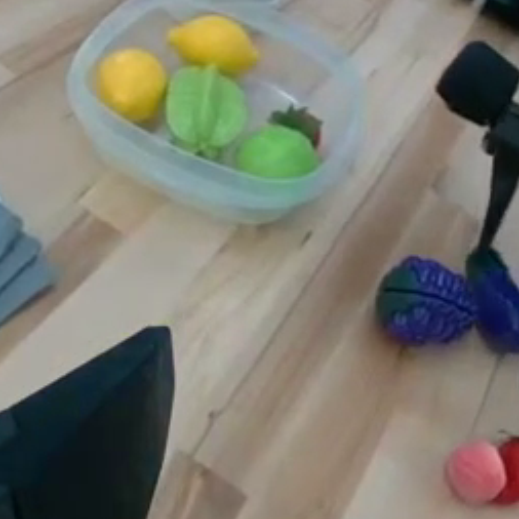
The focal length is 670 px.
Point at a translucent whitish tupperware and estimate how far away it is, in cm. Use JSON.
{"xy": [298, 83], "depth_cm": 51.1}
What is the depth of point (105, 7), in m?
0.50
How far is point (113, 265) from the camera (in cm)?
36.5
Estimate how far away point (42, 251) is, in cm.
35.6
